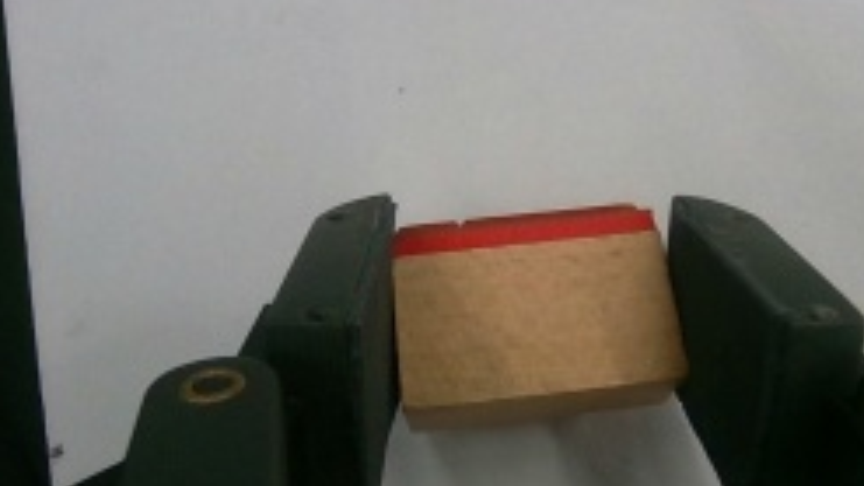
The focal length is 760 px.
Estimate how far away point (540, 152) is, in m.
0.132
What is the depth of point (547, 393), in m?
0.092
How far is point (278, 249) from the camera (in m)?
0.127
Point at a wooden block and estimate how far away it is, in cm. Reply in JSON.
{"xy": [536, 326], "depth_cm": 9.5}
